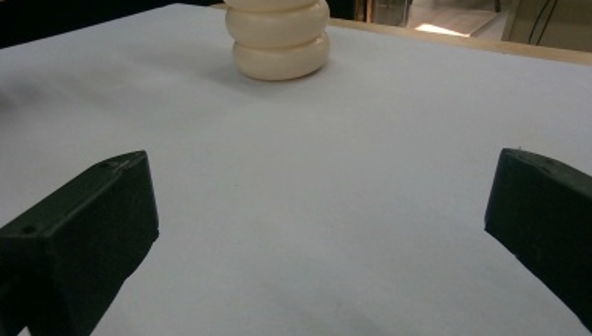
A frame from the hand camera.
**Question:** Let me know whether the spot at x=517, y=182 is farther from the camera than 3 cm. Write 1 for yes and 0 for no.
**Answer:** 1

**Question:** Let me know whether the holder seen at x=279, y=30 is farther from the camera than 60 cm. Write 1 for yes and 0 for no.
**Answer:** 0

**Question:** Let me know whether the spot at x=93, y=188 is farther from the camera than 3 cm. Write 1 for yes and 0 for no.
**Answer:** 1

